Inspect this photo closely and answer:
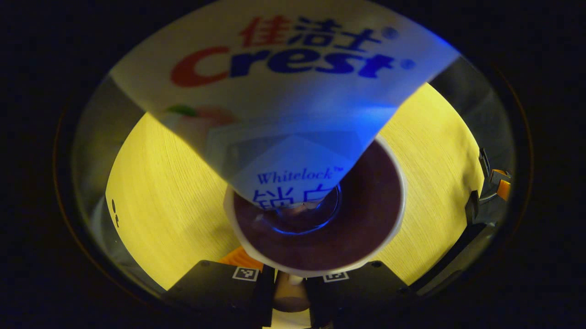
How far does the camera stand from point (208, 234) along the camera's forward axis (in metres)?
0.15

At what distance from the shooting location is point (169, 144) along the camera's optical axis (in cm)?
18.4

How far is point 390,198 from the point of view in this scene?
2.60 inches

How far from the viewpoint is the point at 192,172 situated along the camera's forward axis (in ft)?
0.56

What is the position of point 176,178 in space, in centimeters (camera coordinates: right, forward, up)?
(-17.6, 17.2, -1.6)

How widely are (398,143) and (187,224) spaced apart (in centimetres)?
33.0

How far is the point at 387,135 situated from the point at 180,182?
1.003 ft

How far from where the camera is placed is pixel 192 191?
167mm

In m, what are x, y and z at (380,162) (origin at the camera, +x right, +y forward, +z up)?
(0.050, 0.071, 0.004)

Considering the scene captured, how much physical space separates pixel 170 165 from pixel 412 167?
0.37 metres

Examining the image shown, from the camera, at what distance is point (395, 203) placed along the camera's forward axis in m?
0.06

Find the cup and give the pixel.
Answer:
[366,219]

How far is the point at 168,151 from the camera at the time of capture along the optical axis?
0.595ft

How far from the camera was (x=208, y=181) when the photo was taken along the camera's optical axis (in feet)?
0.55

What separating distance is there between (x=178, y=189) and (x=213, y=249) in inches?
4.36
